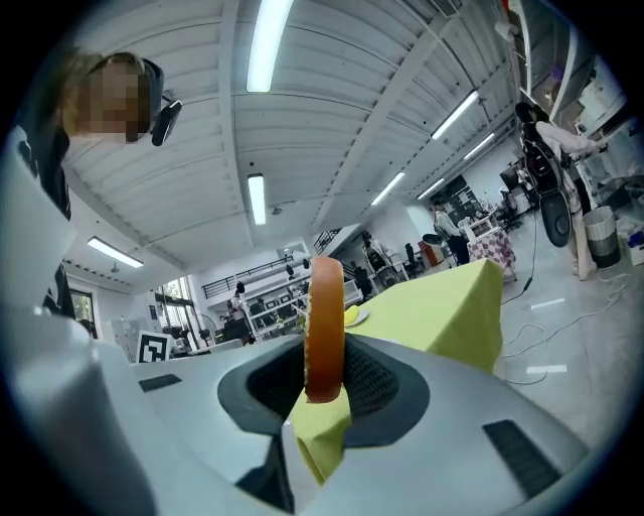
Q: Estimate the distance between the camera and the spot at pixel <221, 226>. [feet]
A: 9.0 ft
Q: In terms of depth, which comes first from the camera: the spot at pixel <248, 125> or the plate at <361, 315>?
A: The plate at <361, 315>
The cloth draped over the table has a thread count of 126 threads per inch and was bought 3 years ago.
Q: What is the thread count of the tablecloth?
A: 126 threads per inch
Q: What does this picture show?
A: A gripper holds an orange-brown object in front of a table with a yellow-green cloth, in a large white workshop or lab with several people and equipment around.
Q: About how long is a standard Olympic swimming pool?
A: A standard Olympic swimming pool is 50 metres long.
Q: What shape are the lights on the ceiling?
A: Long, narrow bars
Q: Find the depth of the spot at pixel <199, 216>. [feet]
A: 7.2 ft
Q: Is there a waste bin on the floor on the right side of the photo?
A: Yes, there is.
